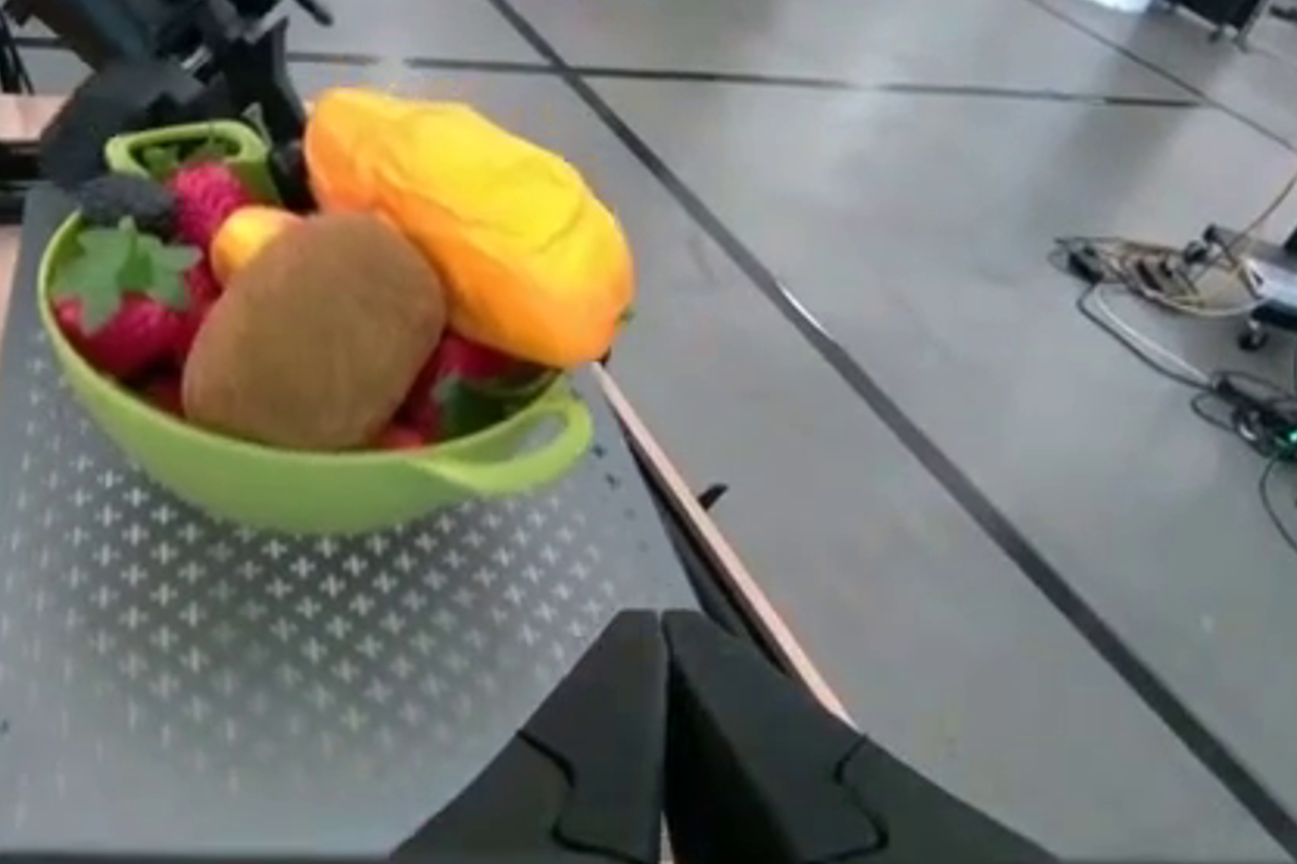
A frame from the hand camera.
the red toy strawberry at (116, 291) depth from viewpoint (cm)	26.6
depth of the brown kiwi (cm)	24.4
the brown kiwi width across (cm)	4.9
